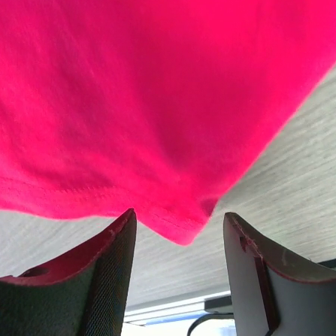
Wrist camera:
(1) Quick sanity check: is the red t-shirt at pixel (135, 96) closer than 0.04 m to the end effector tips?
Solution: No
